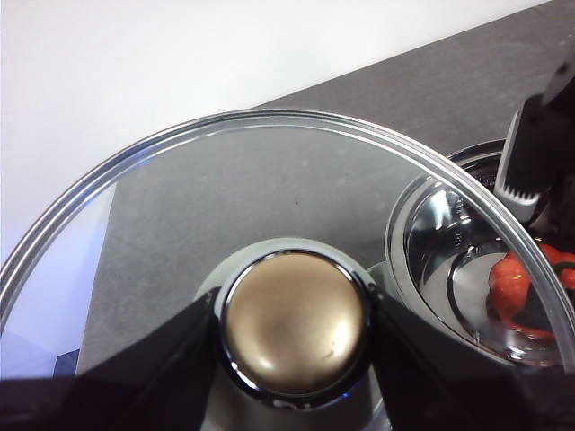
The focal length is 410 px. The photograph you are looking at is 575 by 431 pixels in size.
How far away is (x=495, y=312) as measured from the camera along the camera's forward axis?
37.0 cm

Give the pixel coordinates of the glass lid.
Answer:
[269, 179]

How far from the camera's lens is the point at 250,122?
6.66 inches

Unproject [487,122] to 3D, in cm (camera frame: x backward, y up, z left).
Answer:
(-61.5, 14.1, -29.0)

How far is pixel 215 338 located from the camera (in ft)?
0.372

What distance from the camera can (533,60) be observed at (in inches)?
26.38

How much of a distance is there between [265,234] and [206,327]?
1.653 ft

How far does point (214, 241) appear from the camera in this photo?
2.081 feet

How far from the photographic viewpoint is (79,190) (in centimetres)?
14.8

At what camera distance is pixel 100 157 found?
2.758 ft

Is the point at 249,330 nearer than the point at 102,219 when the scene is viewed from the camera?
Yes

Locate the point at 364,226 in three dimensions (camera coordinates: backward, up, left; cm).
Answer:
(-56.3, -1.5, -9.7)

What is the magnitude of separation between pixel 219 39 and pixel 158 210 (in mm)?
319

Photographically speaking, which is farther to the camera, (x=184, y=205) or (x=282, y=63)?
(x=282, y=63)

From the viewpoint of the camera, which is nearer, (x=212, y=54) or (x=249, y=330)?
(x=249, y=330)

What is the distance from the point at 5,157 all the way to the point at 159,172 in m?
0.301

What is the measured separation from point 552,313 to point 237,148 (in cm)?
67.0

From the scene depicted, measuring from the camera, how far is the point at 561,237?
32.7 cm

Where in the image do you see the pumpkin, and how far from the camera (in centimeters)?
[516,287], 34.9 centimeters
